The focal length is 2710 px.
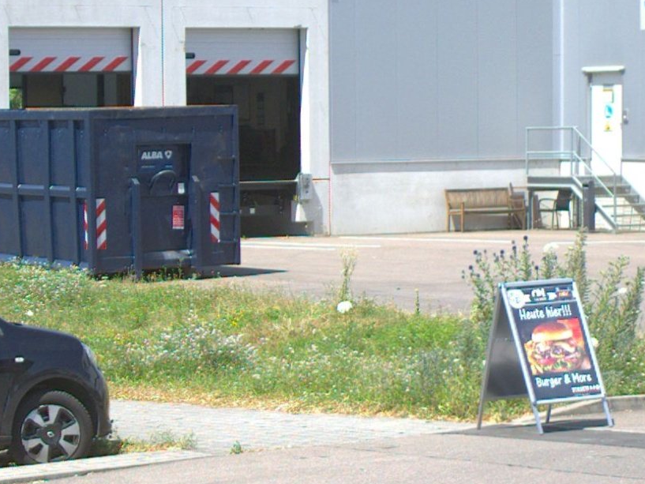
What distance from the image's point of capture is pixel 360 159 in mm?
54537

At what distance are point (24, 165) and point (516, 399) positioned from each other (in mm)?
22175

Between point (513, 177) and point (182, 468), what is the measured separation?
39078mm

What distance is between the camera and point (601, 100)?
56996 millimetres

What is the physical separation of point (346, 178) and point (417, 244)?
26.6 ft

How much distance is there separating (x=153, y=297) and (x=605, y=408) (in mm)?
15036

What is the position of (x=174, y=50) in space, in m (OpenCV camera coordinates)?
(-2.85, -3.67, 52.15)

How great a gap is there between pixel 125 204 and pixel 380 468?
21.4 m

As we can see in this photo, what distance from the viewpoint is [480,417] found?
2050 centimetres

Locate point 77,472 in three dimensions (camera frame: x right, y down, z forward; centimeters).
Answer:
(-161, 151, 1777)

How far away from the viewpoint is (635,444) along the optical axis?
58.4ft

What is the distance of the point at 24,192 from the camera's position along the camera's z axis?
1597 inches

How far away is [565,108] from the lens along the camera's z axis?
57150 mm

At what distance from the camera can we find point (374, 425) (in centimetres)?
2068

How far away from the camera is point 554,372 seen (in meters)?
18.7

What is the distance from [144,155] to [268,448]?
20.2m

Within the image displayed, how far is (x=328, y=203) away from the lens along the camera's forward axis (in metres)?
54.1

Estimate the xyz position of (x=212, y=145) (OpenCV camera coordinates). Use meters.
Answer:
(-1.58, -1.39, 39.06)
